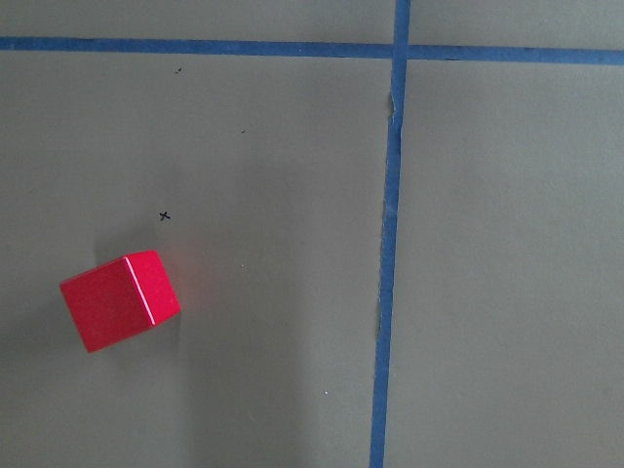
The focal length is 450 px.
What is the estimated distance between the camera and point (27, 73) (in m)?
0.34

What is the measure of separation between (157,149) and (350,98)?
0.15m

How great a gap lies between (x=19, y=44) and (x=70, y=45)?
1.57 inches

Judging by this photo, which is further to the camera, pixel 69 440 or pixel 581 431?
pixel 69 440

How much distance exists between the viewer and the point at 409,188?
32.3cm

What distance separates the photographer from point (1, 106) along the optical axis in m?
0.34

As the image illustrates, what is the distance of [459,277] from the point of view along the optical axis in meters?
0.32

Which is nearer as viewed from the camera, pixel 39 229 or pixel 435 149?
pixel 435 149

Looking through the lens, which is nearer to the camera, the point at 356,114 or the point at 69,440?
the point at 356,114

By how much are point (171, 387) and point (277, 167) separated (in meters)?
0.18

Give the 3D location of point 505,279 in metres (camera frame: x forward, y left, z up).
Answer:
(0.321, -0.137, -0.033)

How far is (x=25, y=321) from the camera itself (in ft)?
1.13

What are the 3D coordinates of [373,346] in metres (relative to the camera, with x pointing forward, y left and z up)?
(0.329, -0.044, -0.083)

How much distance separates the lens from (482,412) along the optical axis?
32.6 centimetres

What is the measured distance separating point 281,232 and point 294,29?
0.15 metres

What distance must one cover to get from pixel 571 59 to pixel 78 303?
0.37m

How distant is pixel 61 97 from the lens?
0.34 m

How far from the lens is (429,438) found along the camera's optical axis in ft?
1.08

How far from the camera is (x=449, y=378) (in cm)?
32.6

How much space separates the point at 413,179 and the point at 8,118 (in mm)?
307

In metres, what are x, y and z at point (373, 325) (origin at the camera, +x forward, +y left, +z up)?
(0.328, -0.044, -0.068)
